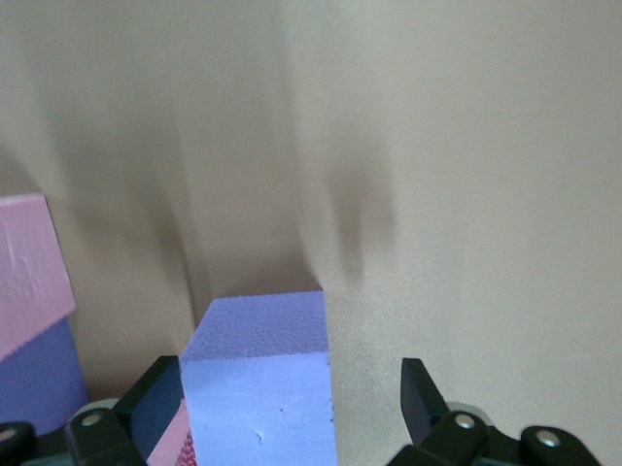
Q: Which way and how far, horizontally and vertically, to line the fingers up with the purple block located at <256, 359>? Roughly is fine.
A: 11 mm left and 19 mm up
Q: I'm trying to aim at the pink block located at <35, 286> — tell me the sideways and up/down shift. Roughly is fine.
A: 119 mm left and 38 mm up
Q: Along the approach vector, what's the offset from the TCP to the pink block located at <35, 286>? Roughly is fine.
A: 13 mm
